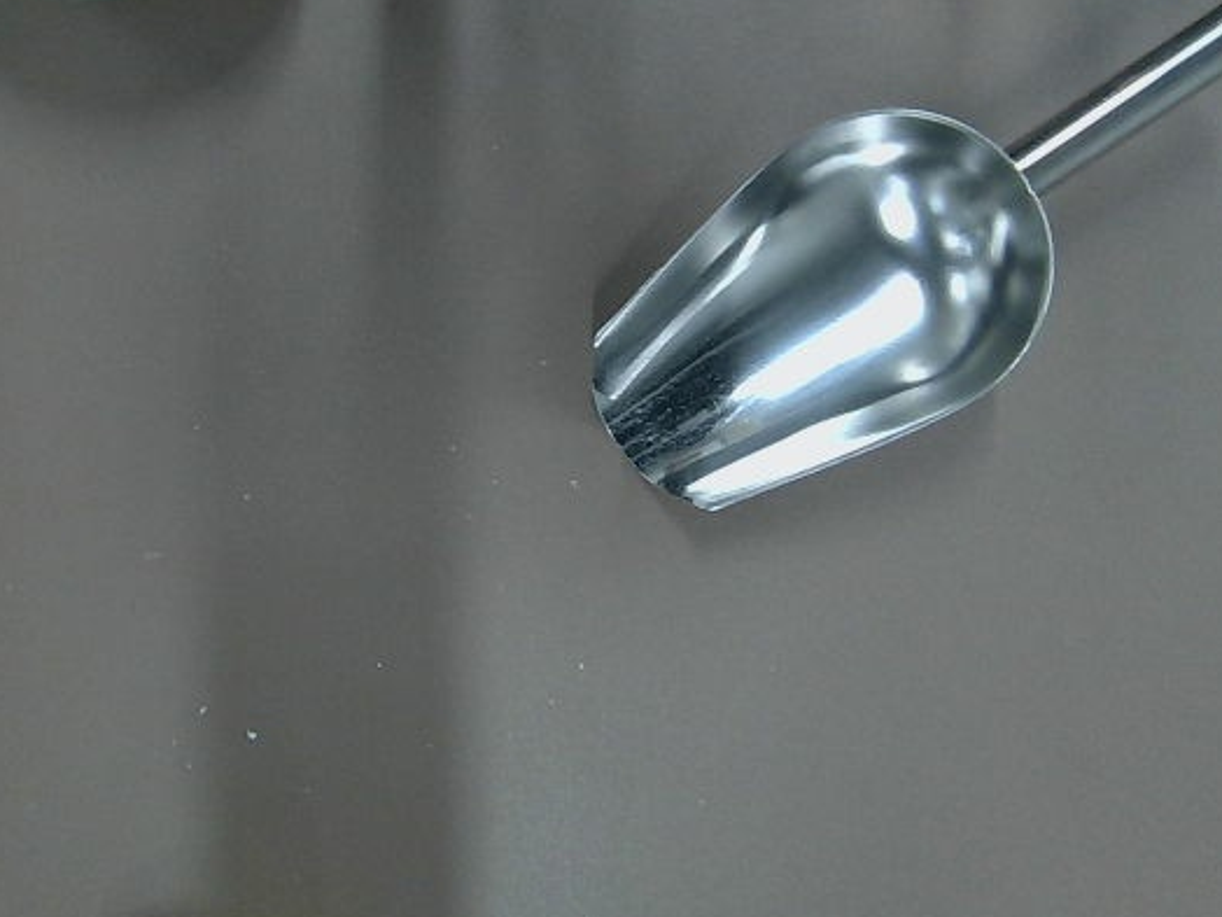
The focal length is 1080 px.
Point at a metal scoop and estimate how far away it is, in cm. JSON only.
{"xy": [868, 283], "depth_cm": 34.8}
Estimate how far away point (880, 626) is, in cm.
36.9
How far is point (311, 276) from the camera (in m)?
0.38
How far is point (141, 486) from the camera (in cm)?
38.2
